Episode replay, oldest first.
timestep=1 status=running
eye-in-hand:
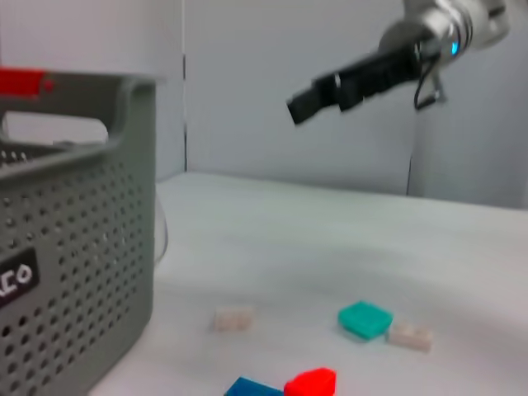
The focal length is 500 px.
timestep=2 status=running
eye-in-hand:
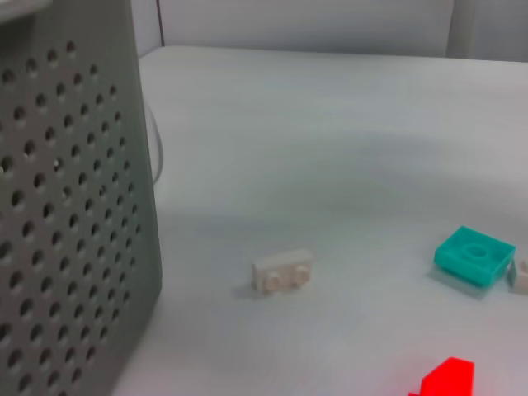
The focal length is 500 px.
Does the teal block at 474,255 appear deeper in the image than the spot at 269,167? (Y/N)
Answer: N
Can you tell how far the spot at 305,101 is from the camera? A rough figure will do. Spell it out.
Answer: fifty-one centimetres
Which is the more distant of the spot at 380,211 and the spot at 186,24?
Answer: the spot at 186,24
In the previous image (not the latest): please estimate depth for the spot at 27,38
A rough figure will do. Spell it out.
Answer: fifty-five centimetres
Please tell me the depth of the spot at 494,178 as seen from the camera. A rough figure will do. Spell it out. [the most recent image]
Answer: thirty-seven centimetres
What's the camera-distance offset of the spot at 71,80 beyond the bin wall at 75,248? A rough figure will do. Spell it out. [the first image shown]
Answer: twelve centimetres
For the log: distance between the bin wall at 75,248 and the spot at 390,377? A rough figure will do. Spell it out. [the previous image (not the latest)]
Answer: twenty-two centimetres
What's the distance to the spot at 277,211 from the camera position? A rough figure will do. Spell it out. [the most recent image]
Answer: thirty-four centimetres
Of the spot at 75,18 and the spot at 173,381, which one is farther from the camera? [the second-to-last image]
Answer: the spot at 75,18
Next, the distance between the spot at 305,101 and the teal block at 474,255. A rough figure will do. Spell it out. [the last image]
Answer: twenty-eight centimetres
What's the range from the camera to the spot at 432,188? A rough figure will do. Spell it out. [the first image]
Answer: eighty-two centimetres
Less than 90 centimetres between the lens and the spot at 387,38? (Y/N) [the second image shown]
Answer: Y
